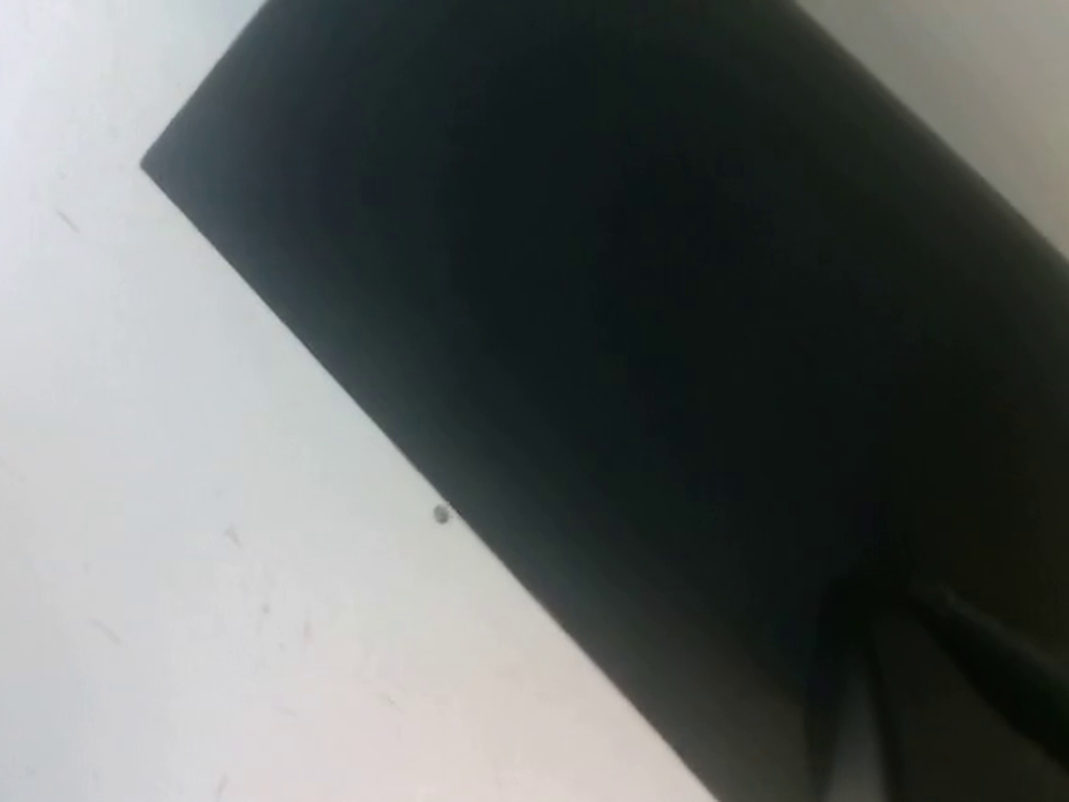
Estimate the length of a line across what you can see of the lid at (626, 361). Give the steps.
Actual span ~ 9.5 cm
Endpoints: (460, 514), (903, 108)
Apparent span = sqrt((903 - 460)**2 + (514 - 108)**2) = 601 px
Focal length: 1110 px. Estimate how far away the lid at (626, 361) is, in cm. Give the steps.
Depth = focal length * actual span / apparent span = 1110 * 9.5 / 601 = 17.5 cm
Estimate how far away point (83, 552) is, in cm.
24.9
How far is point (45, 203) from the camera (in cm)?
23.6
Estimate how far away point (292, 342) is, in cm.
21.3
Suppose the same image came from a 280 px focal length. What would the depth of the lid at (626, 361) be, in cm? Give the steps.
Depth = focal length * actual span / apparent span = 280 * 9.5 / 601 = 4.4 cm
